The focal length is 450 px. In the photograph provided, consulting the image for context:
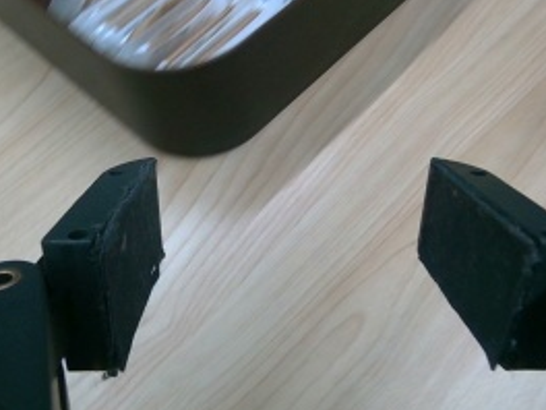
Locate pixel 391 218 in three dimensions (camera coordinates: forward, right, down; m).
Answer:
(0.211, 0.055, 0.006)

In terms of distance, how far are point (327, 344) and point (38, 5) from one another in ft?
0.684

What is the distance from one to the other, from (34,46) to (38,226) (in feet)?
0.405

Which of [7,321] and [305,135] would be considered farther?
[305,135]

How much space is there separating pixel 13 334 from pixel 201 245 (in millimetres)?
148

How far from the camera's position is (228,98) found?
0.662 feet

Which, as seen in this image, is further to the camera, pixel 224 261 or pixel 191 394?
pixel 224 261

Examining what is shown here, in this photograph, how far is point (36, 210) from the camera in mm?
222

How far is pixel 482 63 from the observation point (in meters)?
0.254

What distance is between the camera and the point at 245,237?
0.687ft

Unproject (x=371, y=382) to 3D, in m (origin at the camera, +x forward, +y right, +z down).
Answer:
(0.178, 0.039, 0.070)

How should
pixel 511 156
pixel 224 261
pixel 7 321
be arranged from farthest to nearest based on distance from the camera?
pixel 511 156, pixel 224 261, pixel 7 321

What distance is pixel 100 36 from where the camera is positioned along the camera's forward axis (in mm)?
202

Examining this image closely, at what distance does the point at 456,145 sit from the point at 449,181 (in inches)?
5.62

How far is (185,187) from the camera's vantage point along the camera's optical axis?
22.4 centimetres

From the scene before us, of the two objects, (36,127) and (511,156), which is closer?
(511,156)

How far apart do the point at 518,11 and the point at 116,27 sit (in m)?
0.233

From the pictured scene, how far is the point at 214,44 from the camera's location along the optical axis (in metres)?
0.195

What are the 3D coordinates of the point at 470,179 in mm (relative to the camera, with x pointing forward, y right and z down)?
(96, 42, -5)

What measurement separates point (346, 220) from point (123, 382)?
0.392 feet

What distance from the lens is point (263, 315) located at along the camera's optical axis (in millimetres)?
192

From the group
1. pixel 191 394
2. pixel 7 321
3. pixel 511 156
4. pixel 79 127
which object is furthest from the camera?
pixel 79 127

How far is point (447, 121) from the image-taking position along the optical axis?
23.6 cm
